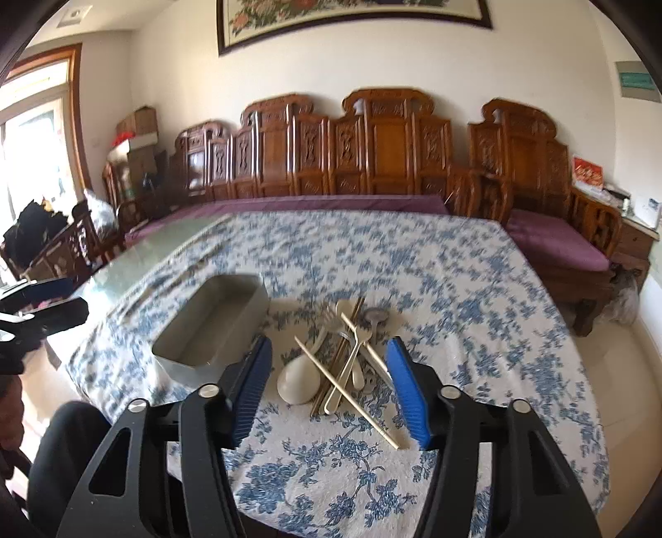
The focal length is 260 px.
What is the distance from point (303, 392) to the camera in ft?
0.910

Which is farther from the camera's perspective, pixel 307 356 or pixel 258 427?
pixel 307 356

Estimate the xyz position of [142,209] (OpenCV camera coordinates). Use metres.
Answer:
(-1.450, -0.544, 1.527)

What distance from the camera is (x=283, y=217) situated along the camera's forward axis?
0.830 meters

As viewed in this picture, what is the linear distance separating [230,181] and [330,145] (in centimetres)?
75.1

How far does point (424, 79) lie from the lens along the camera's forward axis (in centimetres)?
103.8

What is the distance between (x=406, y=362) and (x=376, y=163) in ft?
4.620

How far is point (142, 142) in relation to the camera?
56.33 inches

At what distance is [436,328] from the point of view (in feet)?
1.179

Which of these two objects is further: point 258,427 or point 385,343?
point 385,343

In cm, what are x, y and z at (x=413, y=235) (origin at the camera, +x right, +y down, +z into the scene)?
(21.9, -11.4, 63.5)

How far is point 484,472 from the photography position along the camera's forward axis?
0.169 metres

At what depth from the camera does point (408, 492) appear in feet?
0.569

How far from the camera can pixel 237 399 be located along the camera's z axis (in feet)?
0.242

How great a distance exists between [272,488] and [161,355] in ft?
0.804

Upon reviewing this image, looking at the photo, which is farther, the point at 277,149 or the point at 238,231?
the point at 277,149

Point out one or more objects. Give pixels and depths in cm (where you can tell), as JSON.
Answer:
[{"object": "side cabinet", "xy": [638, 236]}, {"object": "white spoon", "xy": [298, 383], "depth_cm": 28.1}, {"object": "pale chopstick", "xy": [351, 400], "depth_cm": 26.6}, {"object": "tin", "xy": [207, 327], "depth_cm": 40.2}]

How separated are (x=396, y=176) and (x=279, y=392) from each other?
4.277 ft
